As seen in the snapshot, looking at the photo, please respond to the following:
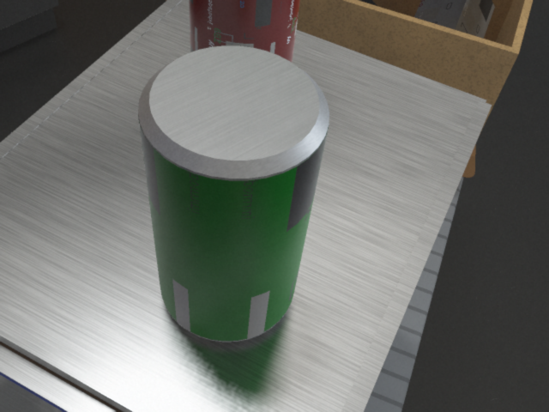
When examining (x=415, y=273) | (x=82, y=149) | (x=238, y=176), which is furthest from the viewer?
(x=82, y=149)

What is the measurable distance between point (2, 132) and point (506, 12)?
1726 mm

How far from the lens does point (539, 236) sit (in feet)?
6.427

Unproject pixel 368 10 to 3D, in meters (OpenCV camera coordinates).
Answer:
(0.098, -0.204, 0.630)

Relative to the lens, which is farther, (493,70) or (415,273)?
(493,70)

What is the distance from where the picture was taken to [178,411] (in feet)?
0.853

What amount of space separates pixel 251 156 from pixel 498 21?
81.6cm

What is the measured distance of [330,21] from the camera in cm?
65.7

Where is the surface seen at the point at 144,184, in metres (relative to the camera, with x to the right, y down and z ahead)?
(-0.072, -0.012, 0.337)

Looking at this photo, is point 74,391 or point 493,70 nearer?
point 74,391

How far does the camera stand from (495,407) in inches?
62.43

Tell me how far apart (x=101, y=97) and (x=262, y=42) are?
0.357 ft

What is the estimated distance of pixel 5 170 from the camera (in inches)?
13.20

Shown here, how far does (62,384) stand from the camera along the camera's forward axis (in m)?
0.274

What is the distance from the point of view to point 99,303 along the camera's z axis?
289mm

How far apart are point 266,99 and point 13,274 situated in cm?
16.8

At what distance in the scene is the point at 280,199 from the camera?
0.669 feet

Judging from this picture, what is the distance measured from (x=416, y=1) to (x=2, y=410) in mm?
804

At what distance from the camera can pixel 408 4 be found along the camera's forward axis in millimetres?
925

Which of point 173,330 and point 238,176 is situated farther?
point 173,330

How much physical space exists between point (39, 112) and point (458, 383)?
1503mm

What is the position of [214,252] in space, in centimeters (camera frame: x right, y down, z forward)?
(-2.2, 1.7, 22.1)

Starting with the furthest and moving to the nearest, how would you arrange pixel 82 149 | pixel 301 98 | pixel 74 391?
pixel 82 149
pixel 74 391
pixel 301 98
